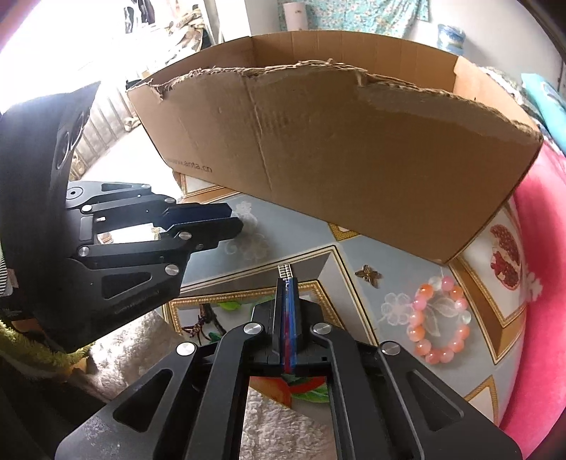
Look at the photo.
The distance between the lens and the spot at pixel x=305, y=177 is 5.4 inches.
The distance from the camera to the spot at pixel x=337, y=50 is 8.1 inches.
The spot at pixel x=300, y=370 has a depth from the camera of 2.7 inches.
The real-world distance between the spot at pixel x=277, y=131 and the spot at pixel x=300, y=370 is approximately 4.6 inches.
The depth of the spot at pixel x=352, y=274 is 5.9 inches.
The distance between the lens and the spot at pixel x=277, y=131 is 4.5 inches.
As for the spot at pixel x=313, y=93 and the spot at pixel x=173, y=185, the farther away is the spot at pixel x=173, y=185.
